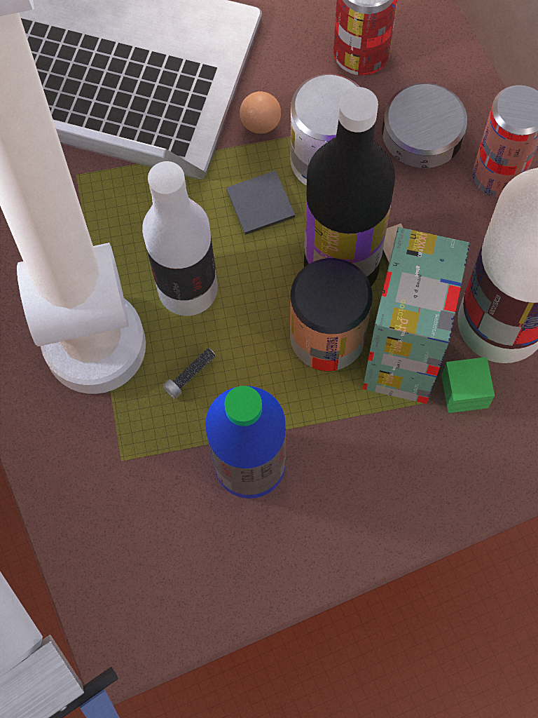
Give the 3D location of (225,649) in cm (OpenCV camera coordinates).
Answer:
(-3.9, 26.2, 108.7)

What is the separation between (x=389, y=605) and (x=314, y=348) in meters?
0.717

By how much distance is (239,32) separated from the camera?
129.2cm

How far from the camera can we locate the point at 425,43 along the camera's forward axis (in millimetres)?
1299

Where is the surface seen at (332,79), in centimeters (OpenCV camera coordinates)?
(6.1, -26.8, 115.7)

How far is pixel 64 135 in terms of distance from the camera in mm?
1113

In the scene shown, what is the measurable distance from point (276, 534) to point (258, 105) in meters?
0.435

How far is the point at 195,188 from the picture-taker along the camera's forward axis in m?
1.243

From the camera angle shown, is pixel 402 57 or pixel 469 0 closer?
pixel 402 57

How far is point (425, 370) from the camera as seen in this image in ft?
3.531

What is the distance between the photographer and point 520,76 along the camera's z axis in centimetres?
171.9

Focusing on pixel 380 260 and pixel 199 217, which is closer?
pixel 199 217

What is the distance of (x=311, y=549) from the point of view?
3.662 feet

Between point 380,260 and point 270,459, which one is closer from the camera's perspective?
point 270,459

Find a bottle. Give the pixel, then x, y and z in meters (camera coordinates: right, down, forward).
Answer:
[178,243], at (-0.079, -0.101, 1.052)

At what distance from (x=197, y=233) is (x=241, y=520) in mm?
273

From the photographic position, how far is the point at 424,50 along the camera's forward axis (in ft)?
4.251

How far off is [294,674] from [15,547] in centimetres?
44.4
